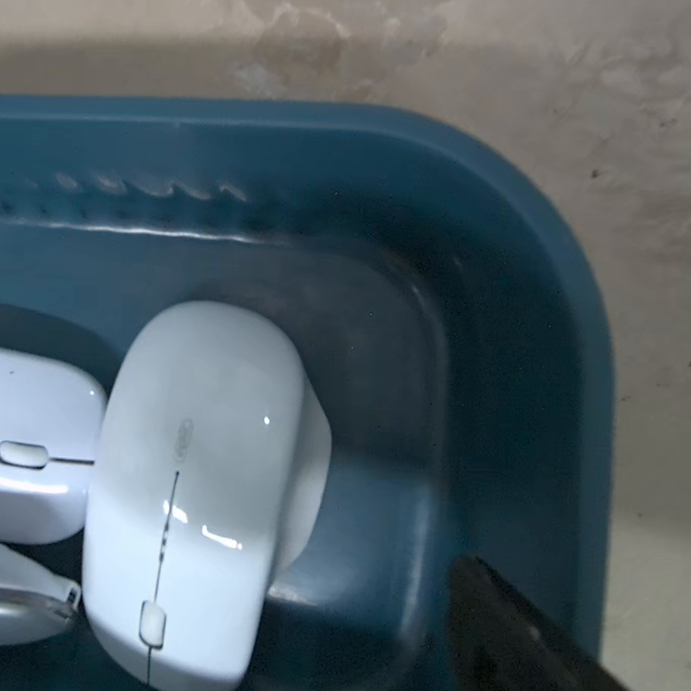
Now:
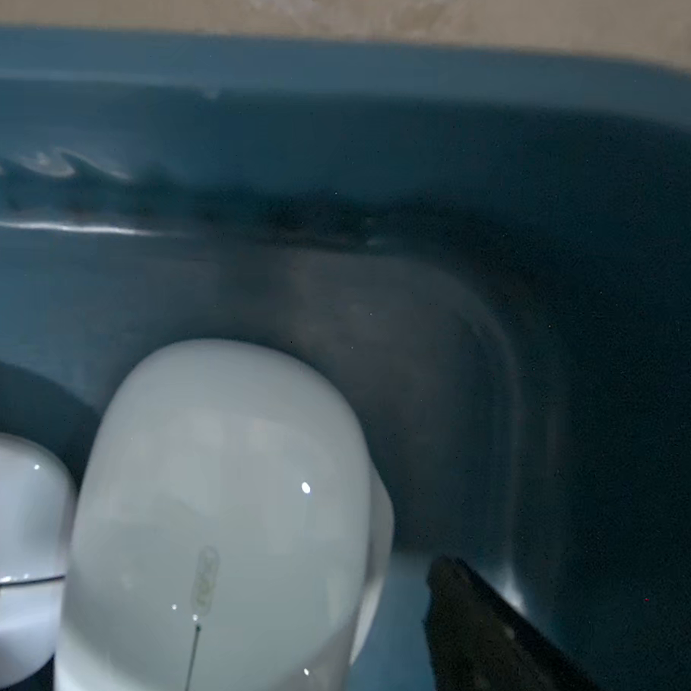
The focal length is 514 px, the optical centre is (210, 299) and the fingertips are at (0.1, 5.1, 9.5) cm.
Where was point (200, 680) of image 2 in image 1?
[177, 509]
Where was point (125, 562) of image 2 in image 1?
[134, 433]
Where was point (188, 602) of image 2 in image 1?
[172, 459]
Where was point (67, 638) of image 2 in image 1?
[94, 488]
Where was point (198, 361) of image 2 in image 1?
[190, 309]
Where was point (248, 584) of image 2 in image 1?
[212, 449]
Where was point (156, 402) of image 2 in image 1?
[160, 333]
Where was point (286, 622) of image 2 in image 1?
[236, 475]
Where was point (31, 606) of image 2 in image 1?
[73, 478]
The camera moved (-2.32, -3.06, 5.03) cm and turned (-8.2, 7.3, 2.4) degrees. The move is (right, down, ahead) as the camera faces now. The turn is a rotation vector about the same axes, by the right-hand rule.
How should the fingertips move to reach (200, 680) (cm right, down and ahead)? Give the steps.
In image 1: (177, 509)
Lens distortion: small
Without the rotation = (177, 509) rotated by (8.2, -7.3, -2.4) degrees = (120, 432)
Parallax in y = 432 - 680 = -248 px
Pixels from centre = 432 - 299 = 133 px
Depth = (focal length × move down - pixels from centre × move ahead) / parallax = (514 × (-3.06) - 133 × 5.03) / (-248) = (-1572.84 - 668.99) / (-248) = -2241.83 / (-248) = 9.0 cm
Right of the camera ≈ -0.2 cm
Down from the camera ≈ 6.3 cm
From the fingertips = (right, down, depth) - fingertips = (-0.2, 6.3, 9.0) - (0.1, 5.1, 9.5) = (-0.3, 1.2, -0.5) cm
Between the fingers? yes
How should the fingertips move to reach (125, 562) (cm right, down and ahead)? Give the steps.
In image 1: (134, 433)
Lens distortion: small
Without the rotation = (134, 433) rotated by (8.2, -7.3, -2.4) degrees = (73, 364)
Parallax in y = 364 - 562 = -198 px
Pixels from centre = 364 - 299 = 65 px
Depth = (focal length × move down - pixels from centre × move ahead) / parallax = (514 × (-3.06) - 65 × 5.03) / (-198) = (-1572.84 - 326.95) / (-198) = -1899.79 / (-198) = 9.6 cm
Right of the camera ≈ -1.6 cm
Down from the camera ≈ 4.6 cm
From the fingertips = (right, down, depth) - fingertips = (-1.6, 4.6, 9.6) - (0.1, 5.1, 9.5) = (-1.7, -0.5, 0.1) cm
Between the fingers? yes
